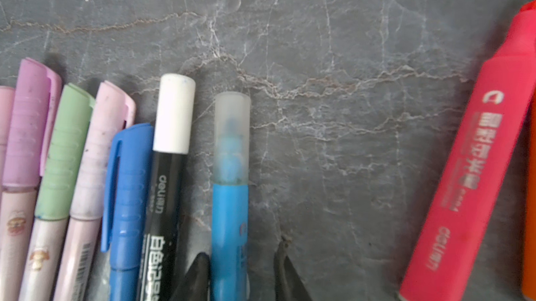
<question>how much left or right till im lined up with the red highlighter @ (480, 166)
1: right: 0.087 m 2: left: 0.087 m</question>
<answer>1</answer>
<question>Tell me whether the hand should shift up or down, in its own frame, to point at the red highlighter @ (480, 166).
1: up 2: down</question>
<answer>1</answer>
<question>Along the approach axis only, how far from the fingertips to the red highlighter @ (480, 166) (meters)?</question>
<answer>0.005 m</answer>
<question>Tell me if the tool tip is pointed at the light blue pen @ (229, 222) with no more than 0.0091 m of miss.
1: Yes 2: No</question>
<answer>2</answer>
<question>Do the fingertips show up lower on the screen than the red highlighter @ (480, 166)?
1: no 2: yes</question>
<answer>2</answer>
